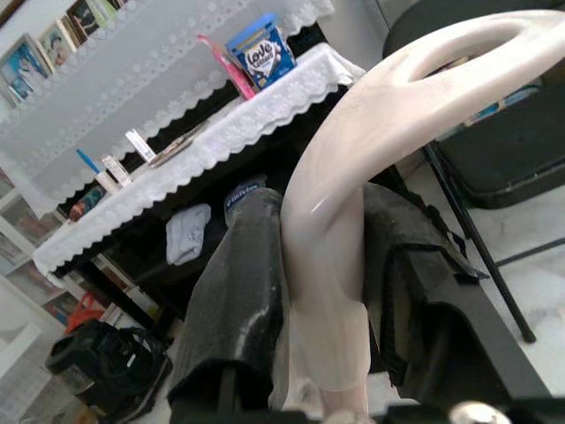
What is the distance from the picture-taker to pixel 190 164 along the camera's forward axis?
3.798 ft

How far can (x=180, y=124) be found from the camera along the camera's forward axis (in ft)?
4.530

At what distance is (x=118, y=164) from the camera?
1.286 meters

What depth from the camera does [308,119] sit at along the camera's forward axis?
3.431 ft

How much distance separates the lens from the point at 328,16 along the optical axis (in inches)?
46.71

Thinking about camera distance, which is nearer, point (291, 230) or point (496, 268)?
point (291, 230)

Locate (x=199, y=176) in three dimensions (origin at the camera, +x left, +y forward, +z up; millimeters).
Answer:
(272, 1171, 100)

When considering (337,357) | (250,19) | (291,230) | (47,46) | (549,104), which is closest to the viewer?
(291,230)

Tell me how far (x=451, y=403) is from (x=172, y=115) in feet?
4.657

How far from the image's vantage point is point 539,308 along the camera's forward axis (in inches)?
33.39

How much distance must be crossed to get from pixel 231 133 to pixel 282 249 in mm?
1058

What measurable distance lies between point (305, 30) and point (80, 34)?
0.930 metres

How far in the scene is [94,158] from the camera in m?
1.481

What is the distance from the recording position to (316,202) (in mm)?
67

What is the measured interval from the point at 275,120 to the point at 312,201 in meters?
1.022

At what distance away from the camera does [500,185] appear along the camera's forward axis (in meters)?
0.692

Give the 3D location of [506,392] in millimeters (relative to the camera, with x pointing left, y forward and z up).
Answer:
(-41, 66, -34)

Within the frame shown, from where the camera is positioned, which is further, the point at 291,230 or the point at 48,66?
the point at 48,66

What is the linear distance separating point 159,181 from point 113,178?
305 millimetres

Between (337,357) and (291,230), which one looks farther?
(337,357)

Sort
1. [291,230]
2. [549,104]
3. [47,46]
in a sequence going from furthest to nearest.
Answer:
[47,46]
[549,104]
[291,230]

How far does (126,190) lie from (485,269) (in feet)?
3.839

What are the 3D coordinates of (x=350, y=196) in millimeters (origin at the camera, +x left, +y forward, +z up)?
(-13, 67, 2)
